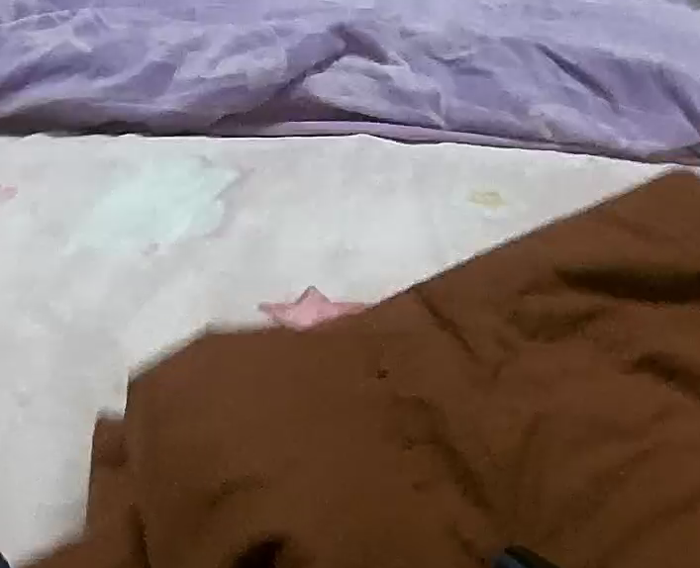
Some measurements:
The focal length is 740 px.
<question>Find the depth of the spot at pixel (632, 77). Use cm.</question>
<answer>62.4</answer>
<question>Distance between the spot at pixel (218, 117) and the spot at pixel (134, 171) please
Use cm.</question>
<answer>10.2</answer>
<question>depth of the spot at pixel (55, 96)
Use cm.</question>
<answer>52.9</answer>
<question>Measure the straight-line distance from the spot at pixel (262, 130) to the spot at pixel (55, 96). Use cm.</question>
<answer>16.3</answer>
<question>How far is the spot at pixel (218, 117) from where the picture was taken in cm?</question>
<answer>55.5</answer>
